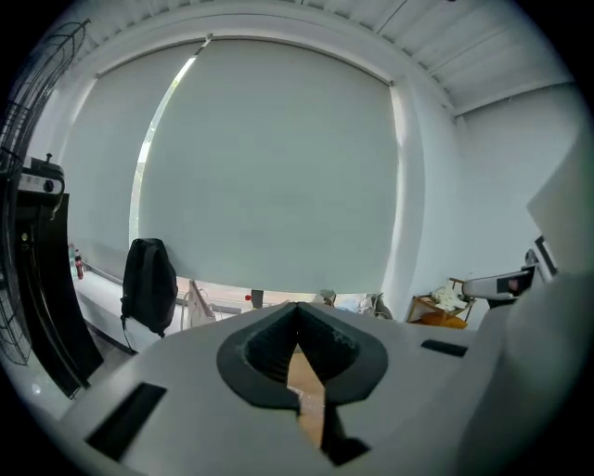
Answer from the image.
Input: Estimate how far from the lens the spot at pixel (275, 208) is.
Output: The spot at pixel (275, 208) sits about 71.6 cm away.
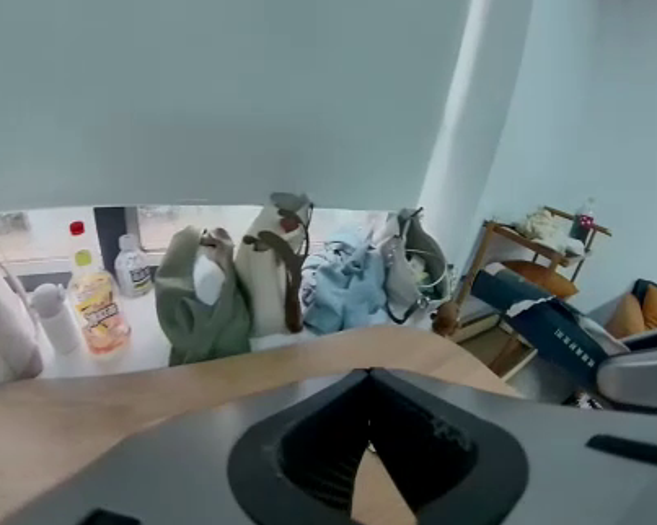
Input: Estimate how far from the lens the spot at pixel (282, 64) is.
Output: The spot at pixel (282, 64) sits about 43.2 cm away.
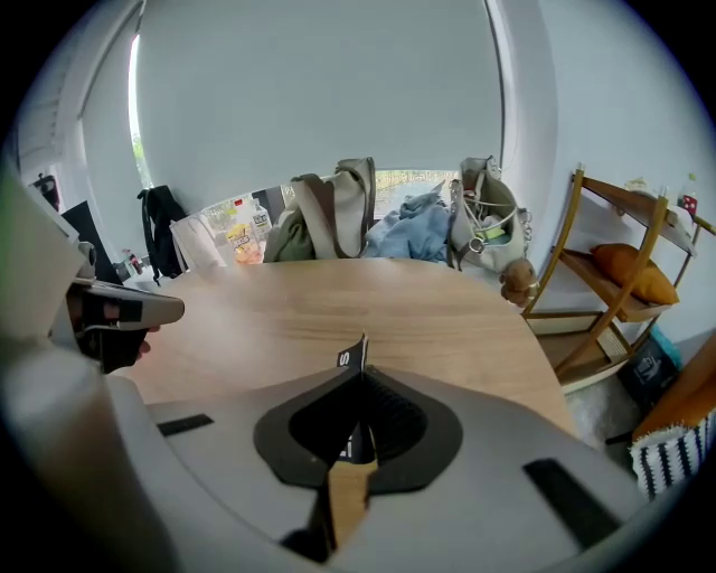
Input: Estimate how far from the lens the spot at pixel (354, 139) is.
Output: The spot at pixel (354, 139) sits about 41.4 cm away.
